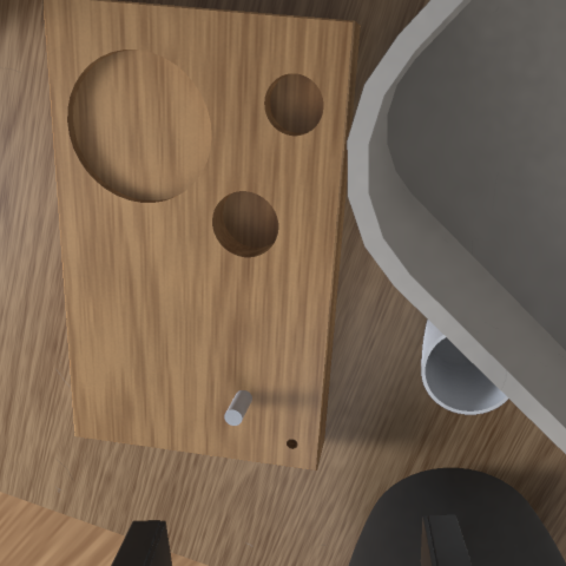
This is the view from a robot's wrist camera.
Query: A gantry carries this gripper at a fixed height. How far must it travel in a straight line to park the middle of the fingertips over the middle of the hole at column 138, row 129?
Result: Approximately 101 mm.
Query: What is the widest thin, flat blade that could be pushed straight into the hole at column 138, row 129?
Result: Approximately 46 mm.
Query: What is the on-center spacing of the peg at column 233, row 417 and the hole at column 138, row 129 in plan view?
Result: Approximately 97 mm.
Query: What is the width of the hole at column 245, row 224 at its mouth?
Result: Approximately 22 mm.
